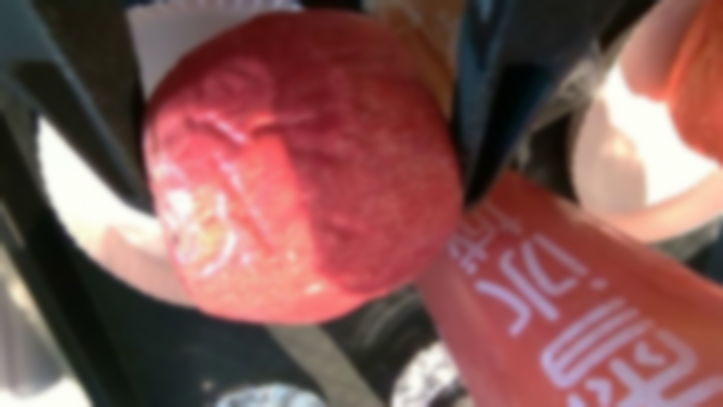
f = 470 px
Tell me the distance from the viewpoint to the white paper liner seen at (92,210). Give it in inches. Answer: 5.9
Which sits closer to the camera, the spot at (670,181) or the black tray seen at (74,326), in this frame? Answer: black tray seen at (74,326)
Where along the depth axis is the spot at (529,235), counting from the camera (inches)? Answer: 5.4
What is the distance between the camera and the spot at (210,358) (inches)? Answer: 7.8
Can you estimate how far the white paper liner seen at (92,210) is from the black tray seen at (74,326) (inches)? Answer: 1.9
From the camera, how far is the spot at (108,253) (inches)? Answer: 6.2
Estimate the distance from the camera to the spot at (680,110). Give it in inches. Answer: 6.7
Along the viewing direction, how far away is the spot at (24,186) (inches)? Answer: 5.8
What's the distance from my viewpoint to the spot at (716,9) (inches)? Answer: 6.1
